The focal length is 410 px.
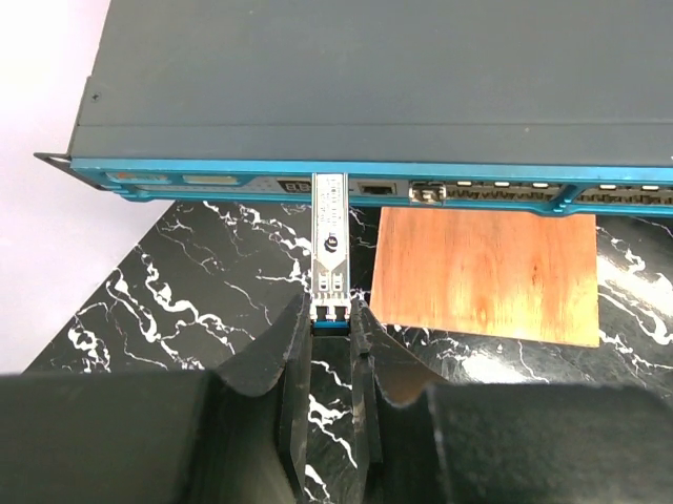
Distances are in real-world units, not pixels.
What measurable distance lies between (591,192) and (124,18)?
222mm

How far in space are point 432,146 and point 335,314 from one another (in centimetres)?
7.2

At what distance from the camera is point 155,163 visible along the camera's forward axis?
0.172 m

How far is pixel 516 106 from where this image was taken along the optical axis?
0.487 feet

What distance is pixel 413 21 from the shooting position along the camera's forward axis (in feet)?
0.538

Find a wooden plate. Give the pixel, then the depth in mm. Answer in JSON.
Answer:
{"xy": [484, 273], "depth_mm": 421}

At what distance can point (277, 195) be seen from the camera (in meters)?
0.197

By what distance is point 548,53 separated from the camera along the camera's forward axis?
0.151 meters

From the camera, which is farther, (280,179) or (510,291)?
(510,291)

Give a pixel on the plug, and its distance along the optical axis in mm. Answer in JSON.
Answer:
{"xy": [328, 236], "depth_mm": 143}

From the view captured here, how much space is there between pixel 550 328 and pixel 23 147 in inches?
20.08

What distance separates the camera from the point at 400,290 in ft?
1.410

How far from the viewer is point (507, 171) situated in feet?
0.475

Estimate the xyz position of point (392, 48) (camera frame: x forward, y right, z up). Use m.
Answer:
(0.163, 0.022, 0.083)

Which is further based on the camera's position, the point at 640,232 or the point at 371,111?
the point at 640,232

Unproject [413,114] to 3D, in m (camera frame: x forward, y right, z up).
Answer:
(0.155, 0.029, 0.053)

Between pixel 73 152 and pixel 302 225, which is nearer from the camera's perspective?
pixel 73 152

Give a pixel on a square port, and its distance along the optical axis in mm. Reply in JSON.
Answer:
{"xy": [375, 189], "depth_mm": 179}

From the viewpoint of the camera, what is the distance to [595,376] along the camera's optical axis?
388 mm

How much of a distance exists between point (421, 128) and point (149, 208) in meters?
0.437
